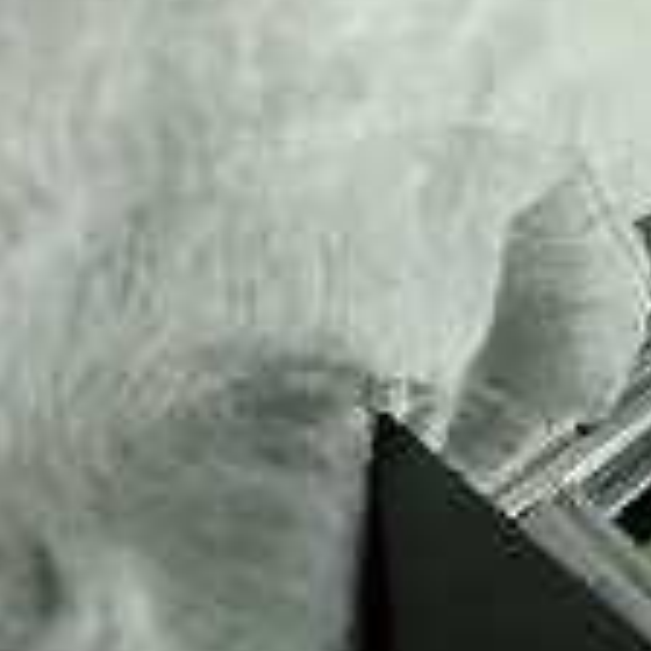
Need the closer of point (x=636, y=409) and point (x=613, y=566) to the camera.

Point (x=613, y=566).

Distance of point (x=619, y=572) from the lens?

Approx. 0.413 meters.

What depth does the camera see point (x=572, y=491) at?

Approx. 0.434 meters.

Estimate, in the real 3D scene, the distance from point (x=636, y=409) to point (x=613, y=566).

Approx. 0.082 meters.

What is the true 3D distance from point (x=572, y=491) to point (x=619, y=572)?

Approx. 0.032 meters.

